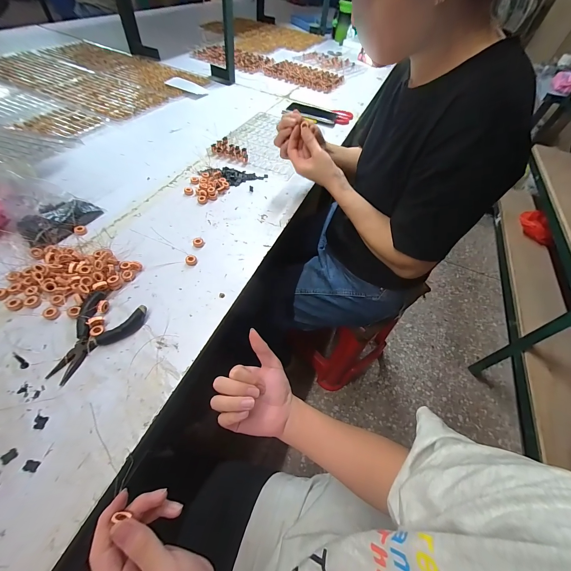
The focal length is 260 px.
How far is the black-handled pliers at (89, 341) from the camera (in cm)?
36.4
